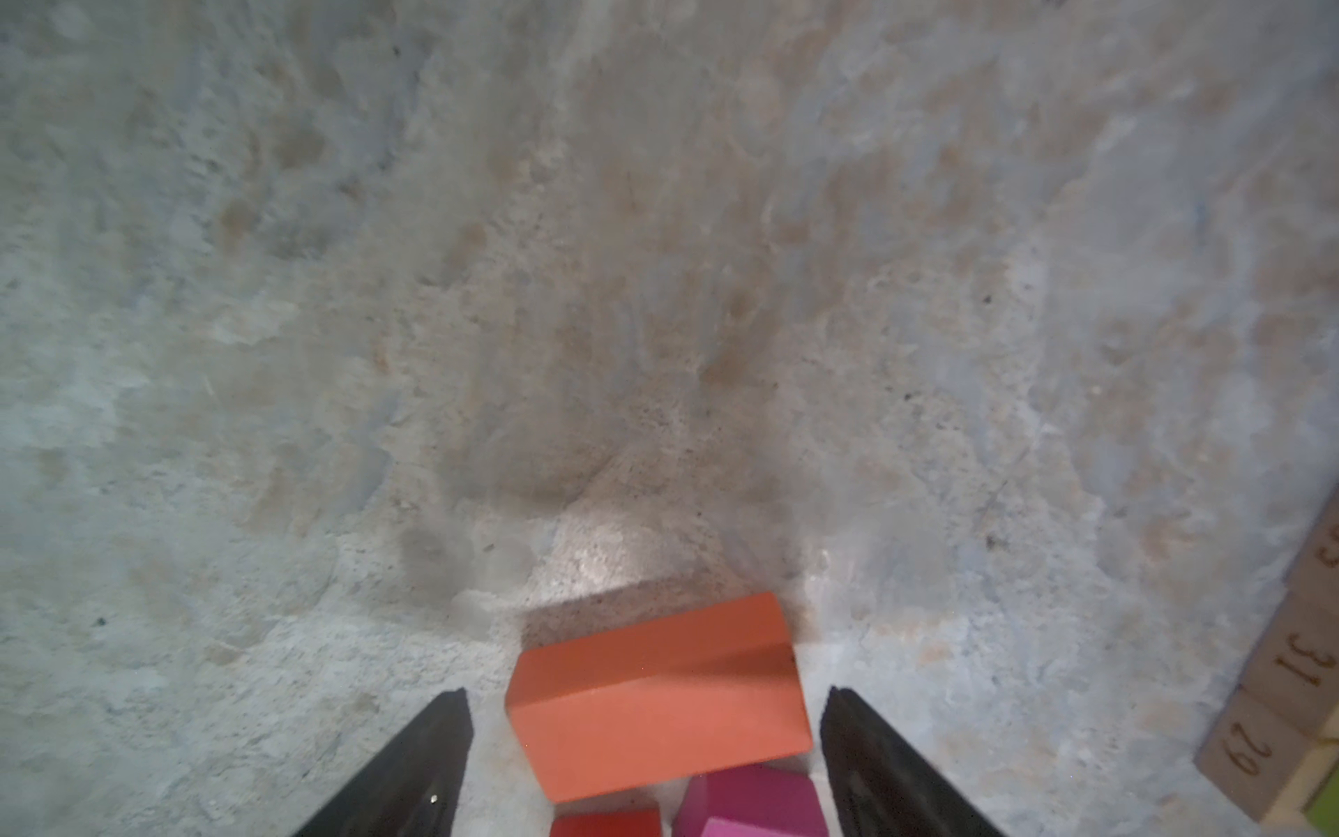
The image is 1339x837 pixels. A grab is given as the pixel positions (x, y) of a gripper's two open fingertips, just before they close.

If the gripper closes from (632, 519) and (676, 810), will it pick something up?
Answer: No

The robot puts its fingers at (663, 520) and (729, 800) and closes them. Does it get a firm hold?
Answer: No

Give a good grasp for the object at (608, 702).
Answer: [[483, 660], [826, 706]]

